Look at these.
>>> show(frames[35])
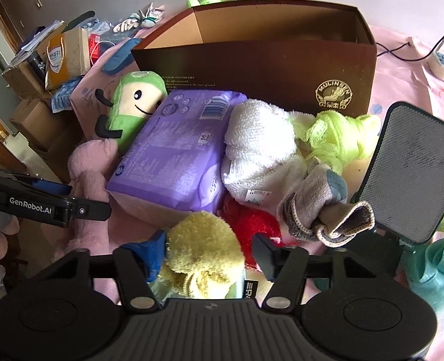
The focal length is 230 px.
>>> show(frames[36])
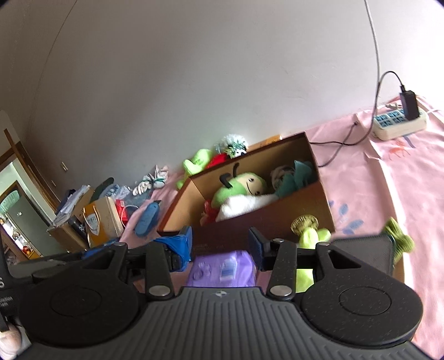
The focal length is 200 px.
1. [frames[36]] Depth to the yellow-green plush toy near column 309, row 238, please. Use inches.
10.3
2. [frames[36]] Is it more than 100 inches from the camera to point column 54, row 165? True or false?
false
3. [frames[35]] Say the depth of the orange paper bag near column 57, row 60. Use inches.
22.5
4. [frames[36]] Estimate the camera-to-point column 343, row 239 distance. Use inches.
6.1
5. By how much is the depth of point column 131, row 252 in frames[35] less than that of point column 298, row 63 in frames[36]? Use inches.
17.6
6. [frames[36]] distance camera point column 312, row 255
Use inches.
3.2
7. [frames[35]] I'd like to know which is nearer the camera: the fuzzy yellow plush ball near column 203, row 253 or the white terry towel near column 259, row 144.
fuzzy yellow plush ball
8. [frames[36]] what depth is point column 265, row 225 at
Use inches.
11.6
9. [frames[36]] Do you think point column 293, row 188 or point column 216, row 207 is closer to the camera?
point column 293, row 188
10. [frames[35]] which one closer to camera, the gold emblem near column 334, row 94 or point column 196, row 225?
point column 196, row 225
